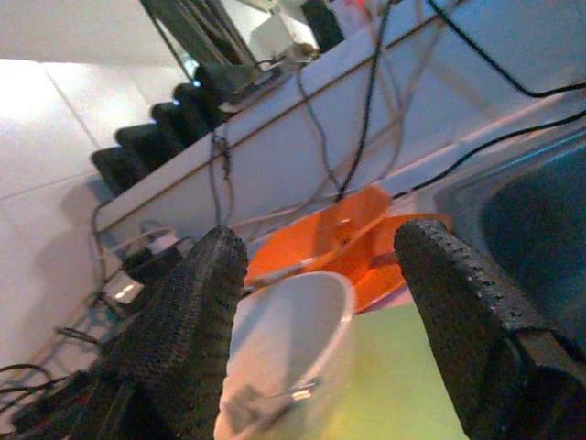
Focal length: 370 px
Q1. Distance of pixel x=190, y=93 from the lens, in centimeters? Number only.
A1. 65.2

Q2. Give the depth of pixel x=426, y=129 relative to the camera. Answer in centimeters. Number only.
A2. 52.2

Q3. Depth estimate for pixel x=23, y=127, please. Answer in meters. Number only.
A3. 0.739

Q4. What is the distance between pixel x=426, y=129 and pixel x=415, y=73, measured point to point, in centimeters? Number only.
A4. 7.8

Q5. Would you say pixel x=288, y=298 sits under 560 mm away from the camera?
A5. Yes.

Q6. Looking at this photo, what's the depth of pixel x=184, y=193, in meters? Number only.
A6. 0.680

